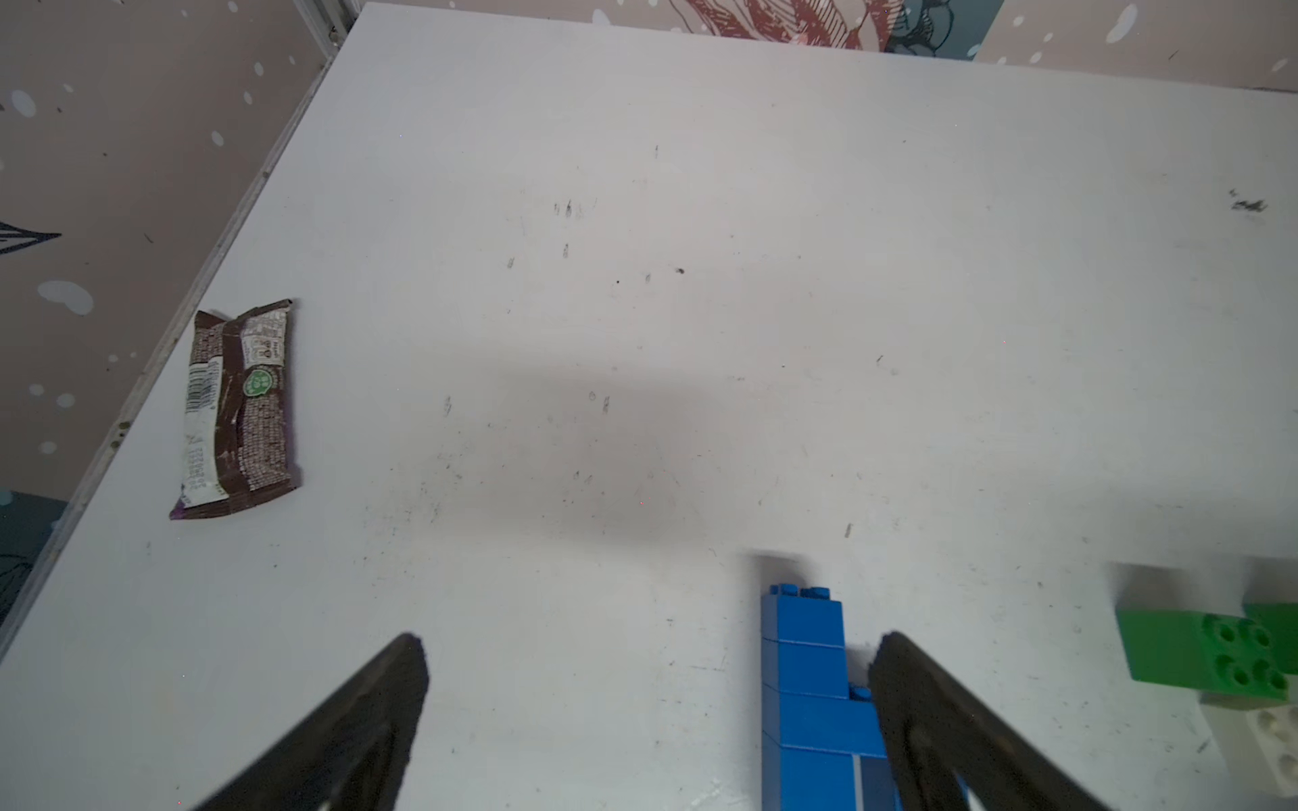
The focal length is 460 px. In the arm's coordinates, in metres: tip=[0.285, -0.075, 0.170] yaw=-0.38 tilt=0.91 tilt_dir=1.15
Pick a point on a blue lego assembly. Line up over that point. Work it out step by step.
Blue lego assembly: at (822, 736)
Spot straight below the gripper: (629, 636)
Offset right in the picture ≈ 0.083 m
Offset up in the picture ≈ -0.036 m
Picture right, in the arm's axes = (cos(yaw), sin(yaw)) = (cos(-0.38), sin(-0.38)) = (0.929, -0.371)
Picture up, in the arm's axes = (-sin(yaw), cos(yaw)) = (0.371, 0.929)
Move = offset right · picture right + offset up · picture up = 0.083 · (0.929, -0.371) + (-0.036) · (0.371, 0.929) = (0.064, -0.064) m
New position = tip + move = (0.285, -0.075) + (0.064, -0.064) = (0.349, -0.139) m
Length of the move = √(0.064² + (-0.064)²) = 0.091 m
Lined up before moving (within 0.02 m)? 0.091 ≥ 0.02, so no
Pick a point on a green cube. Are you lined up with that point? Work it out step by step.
Green cube: at (1187, 649)
Spot straight below the gripper: (629, 636)
Offset right in the picture ≈ 0.263 m
Offset up in the picture ≈ -0.005 m
Picture right, in the arm's axes = (cos(yaw), sin(yaw)) = (cos(-0.38), sin(-0.38)) = (0.929, -0.371)
Picture up, in the arm's axes = (-sin(yaw), cos(yaw)) = (0.371, 0.929)
Move = offset right · picture right + offset up · picture up = 0.263 · (0.929, -0.371) + (-0.005) · (0.371, 0.929) = (0.242, -0.102) m
New position = tip + move = (0.285, -0.075) + (0.242, -0.102) = (0.527, -0.177) m
Length of the move = √(0.242² + (-0.102)²) = 0.263 m
Lined up (within 0.02 m)? 0.263 ≥ 0.02, so no
